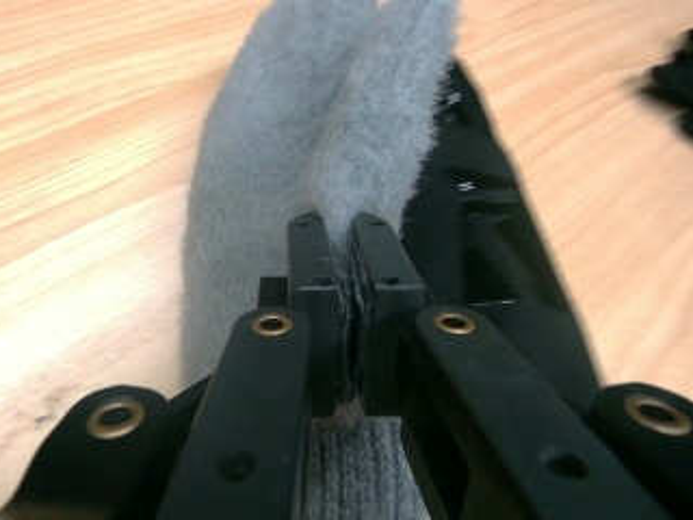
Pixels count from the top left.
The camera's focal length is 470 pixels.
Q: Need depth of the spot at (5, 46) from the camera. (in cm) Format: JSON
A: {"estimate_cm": 19.7}
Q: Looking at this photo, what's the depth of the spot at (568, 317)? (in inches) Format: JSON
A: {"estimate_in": 7.9}
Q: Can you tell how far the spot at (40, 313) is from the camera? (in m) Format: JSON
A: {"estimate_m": 0.156}
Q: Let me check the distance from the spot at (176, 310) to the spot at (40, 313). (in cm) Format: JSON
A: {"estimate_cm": 4.7}
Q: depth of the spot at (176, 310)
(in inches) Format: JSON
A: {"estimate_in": 6.7}
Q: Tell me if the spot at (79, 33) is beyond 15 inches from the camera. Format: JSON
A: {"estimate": false}
